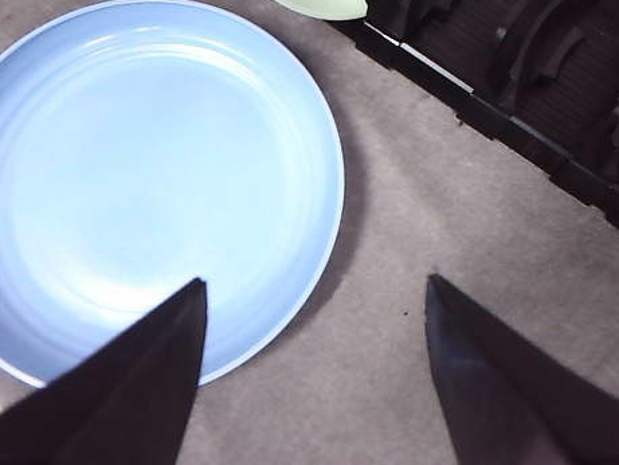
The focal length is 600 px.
**Question:** In the camera view, which horizontal direction from the gripper is the black dish rack seen at column 602, row 82 in?
**Answer:** Right

**Question:** Judging by the picture, is the gripper right of the blue plate seen at column 148, row 145 or left of it?
**Answer:** Right

